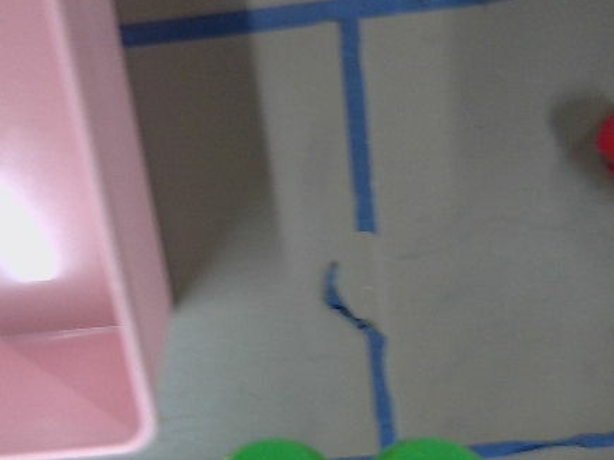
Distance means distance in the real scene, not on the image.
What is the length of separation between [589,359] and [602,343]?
0.035ft

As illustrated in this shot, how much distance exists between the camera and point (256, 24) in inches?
11.86

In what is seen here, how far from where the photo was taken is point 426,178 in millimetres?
322

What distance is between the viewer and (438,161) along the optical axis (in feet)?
1.050

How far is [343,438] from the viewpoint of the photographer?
1.186ft

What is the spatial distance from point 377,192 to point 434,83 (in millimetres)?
57

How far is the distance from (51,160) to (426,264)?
19.2cm

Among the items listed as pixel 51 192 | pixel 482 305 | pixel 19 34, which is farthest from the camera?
pixel 482 305

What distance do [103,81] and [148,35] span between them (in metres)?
0.054

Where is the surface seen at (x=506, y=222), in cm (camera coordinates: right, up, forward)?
(10.0, 0.4, 32.9)

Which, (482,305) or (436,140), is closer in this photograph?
(436,140)

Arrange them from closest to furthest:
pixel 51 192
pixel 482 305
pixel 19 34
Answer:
pixel 19 34, pixel 51 192, pixel 482 305

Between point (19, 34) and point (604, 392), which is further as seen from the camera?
point (604, 392)

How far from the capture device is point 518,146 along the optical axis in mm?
319

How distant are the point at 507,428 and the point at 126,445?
21.9 cm

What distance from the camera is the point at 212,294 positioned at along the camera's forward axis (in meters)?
0.336

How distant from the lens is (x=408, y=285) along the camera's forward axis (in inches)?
13.28

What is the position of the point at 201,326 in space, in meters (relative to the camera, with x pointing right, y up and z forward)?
(-0.056, -0.051, 0.341)

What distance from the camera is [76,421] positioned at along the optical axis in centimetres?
26.0

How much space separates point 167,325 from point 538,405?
0.681 ft

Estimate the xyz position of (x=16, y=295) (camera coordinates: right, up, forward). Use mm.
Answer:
(-149, -34, 332)

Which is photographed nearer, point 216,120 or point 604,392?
point 216,120

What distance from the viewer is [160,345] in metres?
0.292
